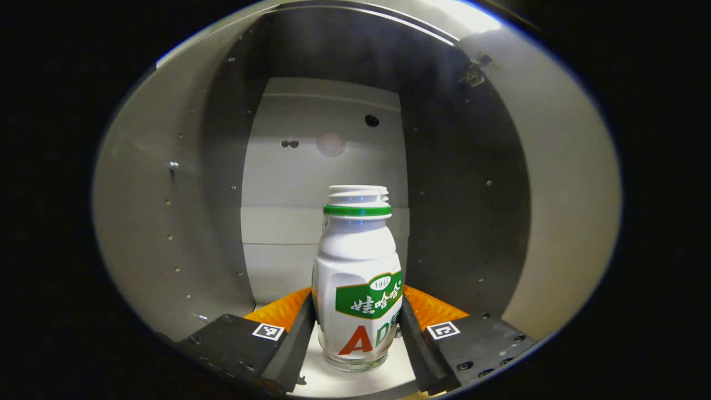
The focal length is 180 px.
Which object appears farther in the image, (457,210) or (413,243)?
(413,243)

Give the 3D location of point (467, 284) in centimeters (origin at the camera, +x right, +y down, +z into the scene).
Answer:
(18.0, 14.5, 20.8)

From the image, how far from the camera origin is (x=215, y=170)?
0.584 feet

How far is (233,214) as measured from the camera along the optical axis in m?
0.25

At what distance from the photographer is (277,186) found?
0.32 metres

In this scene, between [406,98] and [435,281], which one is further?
[406,98]

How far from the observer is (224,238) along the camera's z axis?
208mm

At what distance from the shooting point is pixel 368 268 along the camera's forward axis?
8.1 cm

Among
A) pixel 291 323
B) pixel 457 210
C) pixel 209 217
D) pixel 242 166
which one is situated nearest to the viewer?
pixel 291 323

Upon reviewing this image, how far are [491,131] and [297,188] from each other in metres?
0.35

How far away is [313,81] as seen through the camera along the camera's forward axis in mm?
344

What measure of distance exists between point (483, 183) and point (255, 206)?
15.16 inches

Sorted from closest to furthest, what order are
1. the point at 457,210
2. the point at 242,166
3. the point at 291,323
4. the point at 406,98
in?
the point at 291,323, the point at 457,210, the point at 242,166, the point at 406,98

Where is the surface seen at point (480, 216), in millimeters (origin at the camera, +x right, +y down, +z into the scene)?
(182, 23, 207)

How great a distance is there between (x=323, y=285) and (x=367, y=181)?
30.4cm

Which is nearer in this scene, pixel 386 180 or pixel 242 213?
pixel 242 213

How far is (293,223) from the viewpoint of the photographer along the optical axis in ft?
1.05

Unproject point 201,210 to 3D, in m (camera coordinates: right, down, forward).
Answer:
(-0.169, 0.010, 0.146)

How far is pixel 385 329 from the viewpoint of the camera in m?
0.08

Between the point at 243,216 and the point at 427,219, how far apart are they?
1.182ft

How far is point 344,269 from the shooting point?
81 millimetres

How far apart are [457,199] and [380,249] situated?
0.762 feet

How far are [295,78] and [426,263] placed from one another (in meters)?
0.58
